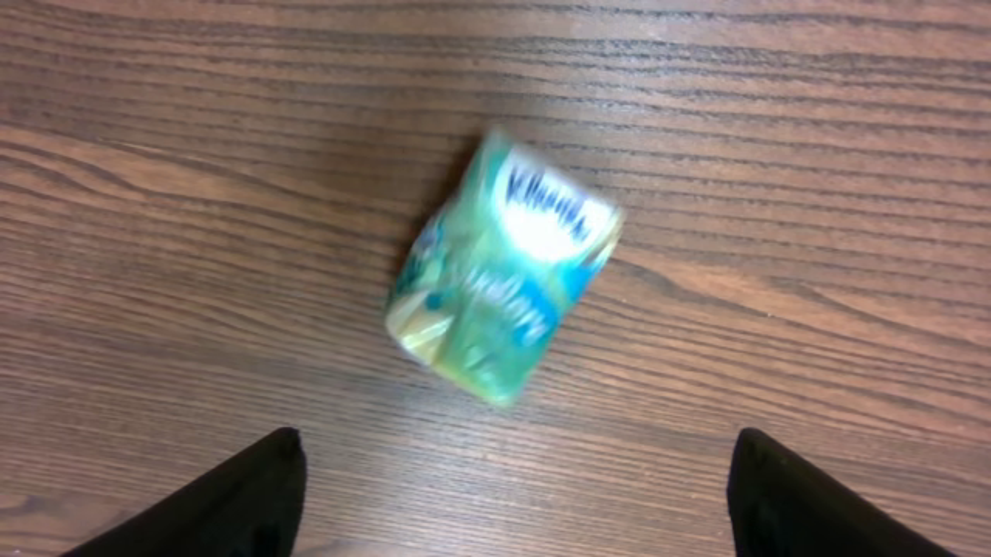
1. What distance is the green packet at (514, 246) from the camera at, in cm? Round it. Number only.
15
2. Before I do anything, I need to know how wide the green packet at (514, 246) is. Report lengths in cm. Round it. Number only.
5
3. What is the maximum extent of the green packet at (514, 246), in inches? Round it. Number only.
3
